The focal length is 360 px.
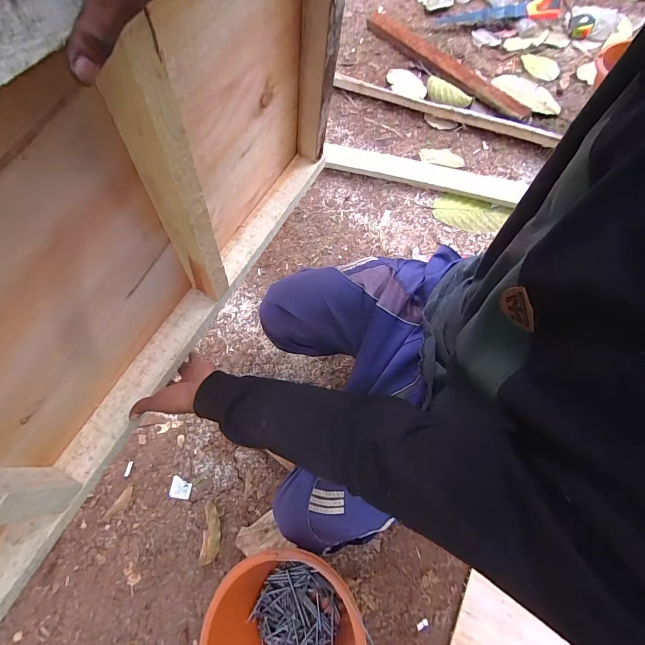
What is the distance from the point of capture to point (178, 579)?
2.496ft

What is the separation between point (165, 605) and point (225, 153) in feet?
2.828

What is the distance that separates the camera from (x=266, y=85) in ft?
1.748

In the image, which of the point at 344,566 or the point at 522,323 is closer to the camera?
the point at 522,323

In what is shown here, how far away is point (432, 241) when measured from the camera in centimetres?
95.5

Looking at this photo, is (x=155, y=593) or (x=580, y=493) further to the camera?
(x=155, y=593)

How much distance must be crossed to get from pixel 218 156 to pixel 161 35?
190mm

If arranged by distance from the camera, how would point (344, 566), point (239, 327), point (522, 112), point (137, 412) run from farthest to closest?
point (522, 112), point (239, 327), point (344, 566), point (137, 412)

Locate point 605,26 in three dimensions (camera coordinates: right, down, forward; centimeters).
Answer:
(102.3, -107.6, 120.5)

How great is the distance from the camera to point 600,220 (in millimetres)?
198

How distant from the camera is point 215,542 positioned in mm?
774

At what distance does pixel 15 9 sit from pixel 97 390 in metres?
0.475

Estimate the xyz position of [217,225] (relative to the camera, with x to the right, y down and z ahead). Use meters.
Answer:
(-0.182, -0.170, 0.612)

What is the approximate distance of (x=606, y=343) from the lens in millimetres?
203

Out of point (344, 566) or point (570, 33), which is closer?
point (344, 566)

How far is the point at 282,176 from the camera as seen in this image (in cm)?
73.3

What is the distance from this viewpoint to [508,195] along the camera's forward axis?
976 mm

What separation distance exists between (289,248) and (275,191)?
0.981 feet

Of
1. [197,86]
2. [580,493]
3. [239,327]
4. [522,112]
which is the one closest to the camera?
[580,493]

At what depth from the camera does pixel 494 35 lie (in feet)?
4.097

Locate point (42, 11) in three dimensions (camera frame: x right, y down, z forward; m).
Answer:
(-0.158, -0.177, 0.196)

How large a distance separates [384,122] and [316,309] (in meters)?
0.838

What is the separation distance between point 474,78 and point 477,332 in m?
1.258
